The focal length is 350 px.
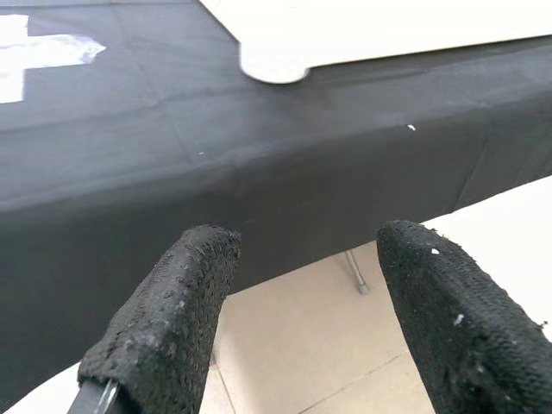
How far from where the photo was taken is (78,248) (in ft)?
0.63

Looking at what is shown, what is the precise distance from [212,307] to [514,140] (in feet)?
1.37

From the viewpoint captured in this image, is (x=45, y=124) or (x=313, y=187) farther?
(x=313, y=187)

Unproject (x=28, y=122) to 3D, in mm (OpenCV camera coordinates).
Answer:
(-155, -52, 213)

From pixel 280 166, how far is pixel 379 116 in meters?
0.10

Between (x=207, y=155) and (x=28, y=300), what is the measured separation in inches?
5.11

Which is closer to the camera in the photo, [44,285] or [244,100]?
[44,285]

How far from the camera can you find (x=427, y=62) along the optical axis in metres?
0.37

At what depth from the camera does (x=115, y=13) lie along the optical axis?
1.111 ft

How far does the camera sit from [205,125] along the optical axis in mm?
239

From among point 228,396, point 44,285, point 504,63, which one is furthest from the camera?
point 228,396

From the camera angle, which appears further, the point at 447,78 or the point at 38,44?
the point at 447,78

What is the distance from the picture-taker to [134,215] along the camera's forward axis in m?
0.20

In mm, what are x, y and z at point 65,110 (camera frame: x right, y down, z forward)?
(-140, -63, 226)

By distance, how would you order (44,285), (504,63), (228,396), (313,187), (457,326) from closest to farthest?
(457,326) < (44,285) < (313,187) < (504,63) < (228,396)

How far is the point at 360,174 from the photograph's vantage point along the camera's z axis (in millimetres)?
283

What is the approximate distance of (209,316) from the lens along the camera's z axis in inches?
3.00

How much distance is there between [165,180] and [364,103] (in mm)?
180

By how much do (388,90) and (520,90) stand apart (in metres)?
0.17

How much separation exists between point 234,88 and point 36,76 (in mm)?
140

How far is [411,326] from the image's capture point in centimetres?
7.9

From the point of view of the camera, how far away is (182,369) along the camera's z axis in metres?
0.06

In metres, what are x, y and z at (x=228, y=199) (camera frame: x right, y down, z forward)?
(-0.035, -0.006, 0.228)
